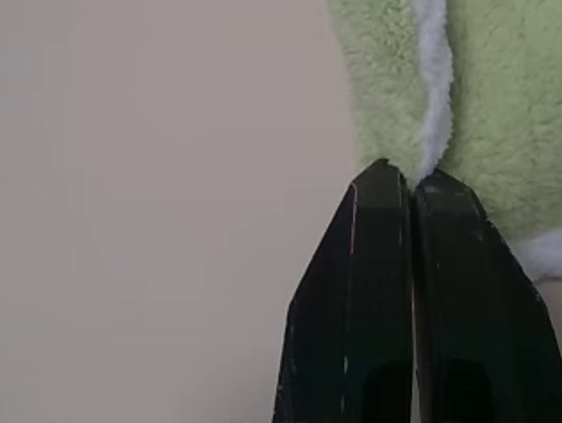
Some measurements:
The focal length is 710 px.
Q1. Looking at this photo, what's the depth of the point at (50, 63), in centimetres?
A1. The camera is separated from the point at (50, 63) by 15.0cm.

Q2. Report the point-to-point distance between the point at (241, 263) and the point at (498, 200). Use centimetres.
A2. A straight line from the point at (241, 263) to the point at (498, 200) would be 5.3cm long.

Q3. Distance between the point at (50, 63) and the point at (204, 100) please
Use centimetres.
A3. Measured point to point, the point at (50, 63) and the point at (204, 100) are 3.5cm apart.

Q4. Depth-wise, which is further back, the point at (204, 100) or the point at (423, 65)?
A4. Between the point at (204, 100) and the point at (423, 65), the object deeper in the scene is the point at (204, 100).

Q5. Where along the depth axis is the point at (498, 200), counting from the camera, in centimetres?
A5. The point at (498, 200) is at a depth of 12.1cm.

